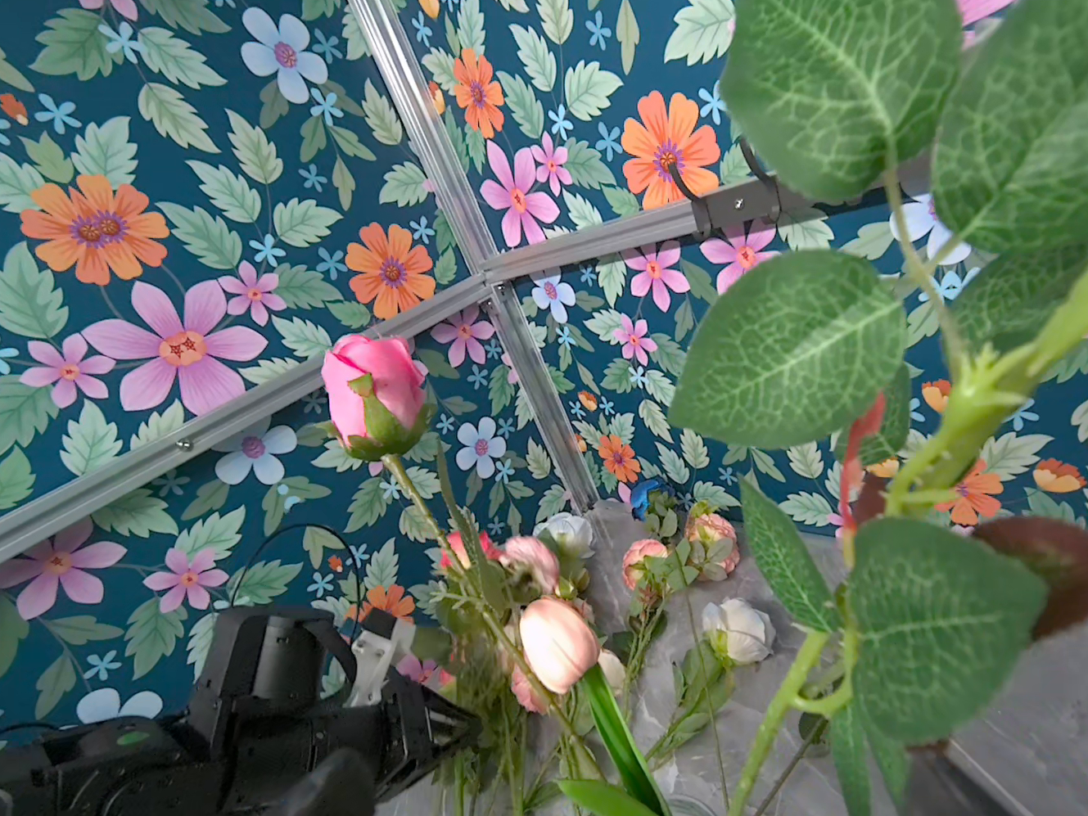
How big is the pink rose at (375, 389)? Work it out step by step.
True size: about 5.6 cm
Endpoints: (364, 337), (389, 452)
Size in pixels = sqrt((389 - 364)^2 + (452 - 337)^2) = 118 px
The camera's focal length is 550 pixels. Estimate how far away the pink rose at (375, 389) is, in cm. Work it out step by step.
Depth = focal length * true size / size in pixels = 550 * 5.6 / 118 = 26.1 cm
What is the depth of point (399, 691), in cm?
44.2
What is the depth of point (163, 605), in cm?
58.7
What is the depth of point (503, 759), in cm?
56.3
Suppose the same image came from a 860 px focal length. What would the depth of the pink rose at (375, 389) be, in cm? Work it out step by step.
Depth = focal length * true size / size in pixels = 860 * 5.6 / 118 = 40.8 cm
